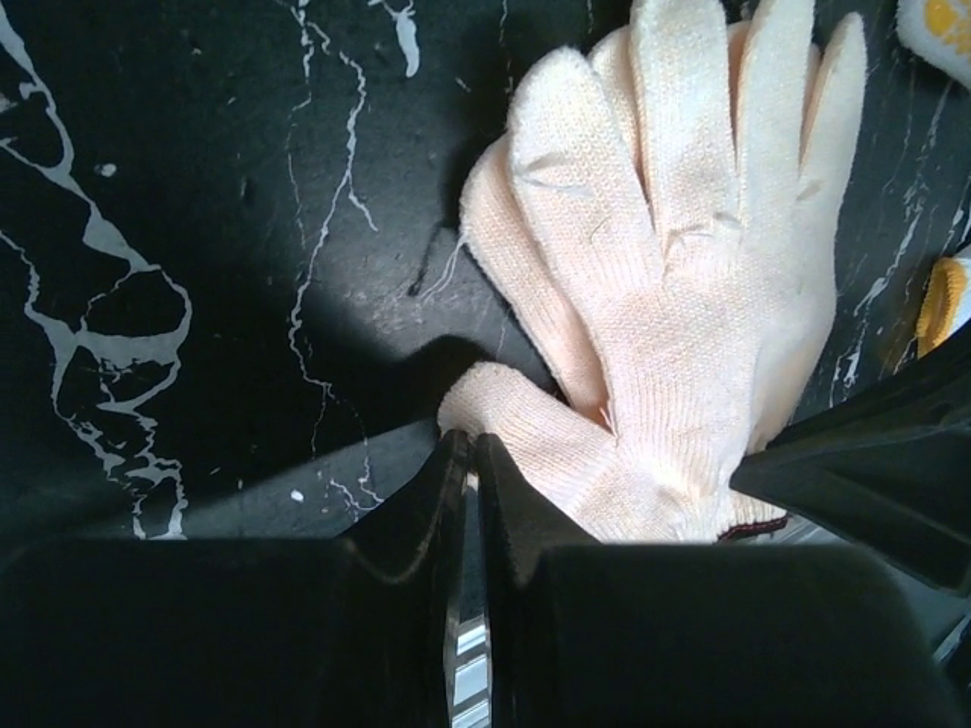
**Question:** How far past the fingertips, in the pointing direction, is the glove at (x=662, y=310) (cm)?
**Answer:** 2.4

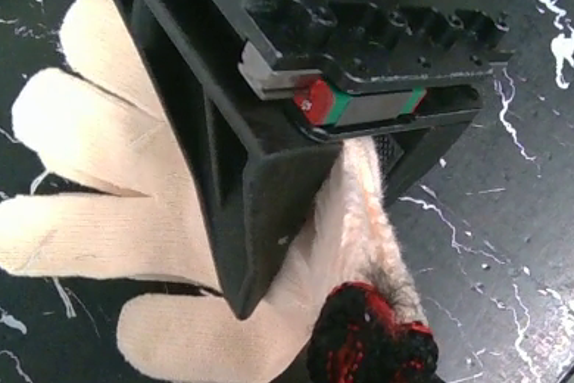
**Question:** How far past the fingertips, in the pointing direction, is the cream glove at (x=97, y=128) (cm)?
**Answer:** 9.0

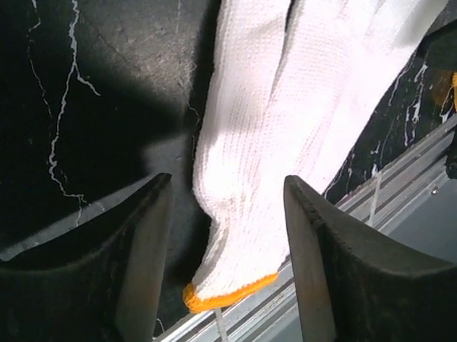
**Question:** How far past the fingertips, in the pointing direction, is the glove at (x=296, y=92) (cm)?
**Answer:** 4.5

